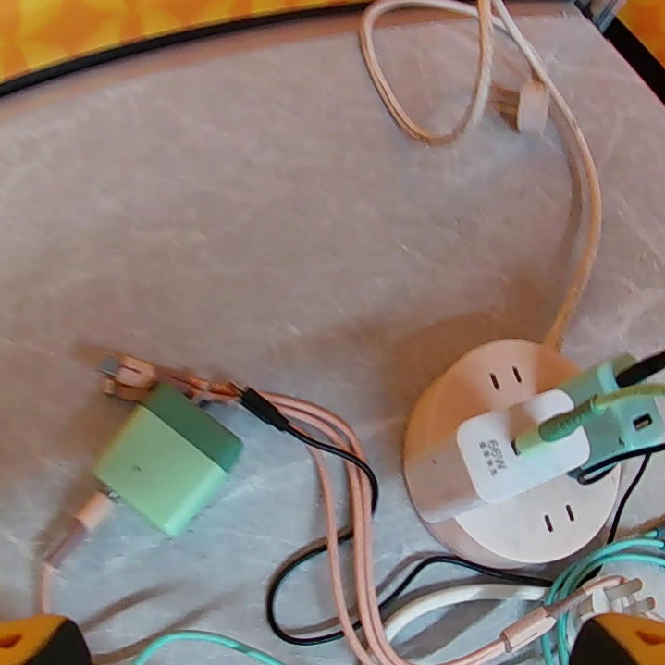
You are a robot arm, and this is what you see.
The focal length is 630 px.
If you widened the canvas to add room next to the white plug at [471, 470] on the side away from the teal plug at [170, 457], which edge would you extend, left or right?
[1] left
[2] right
2
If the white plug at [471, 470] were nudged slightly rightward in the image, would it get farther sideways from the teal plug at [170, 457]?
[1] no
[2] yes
2
